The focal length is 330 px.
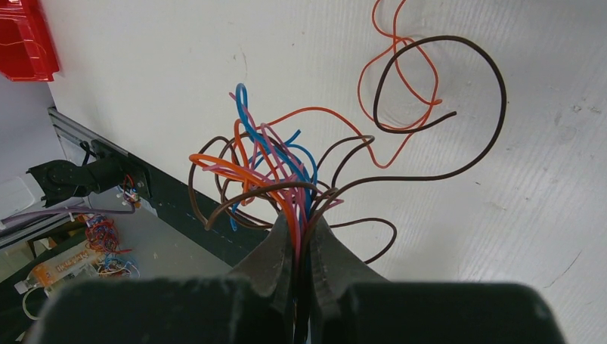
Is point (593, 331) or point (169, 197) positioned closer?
point (593, 331)

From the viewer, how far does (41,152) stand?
84.4 cm

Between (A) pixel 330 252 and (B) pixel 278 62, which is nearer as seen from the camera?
(A) pixel 330 252

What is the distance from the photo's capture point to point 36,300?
921mm

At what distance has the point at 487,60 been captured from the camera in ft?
0.77

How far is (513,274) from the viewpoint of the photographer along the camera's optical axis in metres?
0.29

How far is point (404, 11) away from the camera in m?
0.26

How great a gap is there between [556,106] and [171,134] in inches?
19.14

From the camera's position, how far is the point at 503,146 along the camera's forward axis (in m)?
0.25

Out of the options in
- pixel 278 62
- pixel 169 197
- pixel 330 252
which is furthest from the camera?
pixel 169 197

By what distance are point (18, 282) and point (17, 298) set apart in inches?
2.30

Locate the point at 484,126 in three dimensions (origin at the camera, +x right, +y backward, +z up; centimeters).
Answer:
(14.2, -25.5, 3.6)

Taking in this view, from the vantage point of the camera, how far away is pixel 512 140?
246 millimetres

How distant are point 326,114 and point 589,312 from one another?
284mm

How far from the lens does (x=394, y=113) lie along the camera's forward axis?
29.3 cm

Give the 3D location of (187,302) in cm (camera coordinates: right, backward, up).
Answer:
(-1.2, -3.2, -1.3)

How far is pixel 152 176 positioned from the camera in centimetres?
62.4

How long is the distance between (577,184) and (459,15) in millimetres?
149

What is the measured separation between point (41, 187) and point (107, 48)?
0.894 ft

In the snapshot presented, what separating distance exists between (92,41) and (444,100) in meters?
0.57

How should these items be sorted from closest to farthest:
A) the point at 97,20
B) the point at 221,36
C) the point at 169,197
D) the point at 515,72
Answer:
the point at 515,72 < the point at 221,36 < the point at 97,20 < the point at 169,197

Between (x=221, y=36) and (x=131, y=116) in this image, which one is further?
(x=131, y=116)

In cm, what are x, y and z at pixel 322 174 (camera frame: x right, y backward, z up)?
(2.1, -37.1, -0.3)
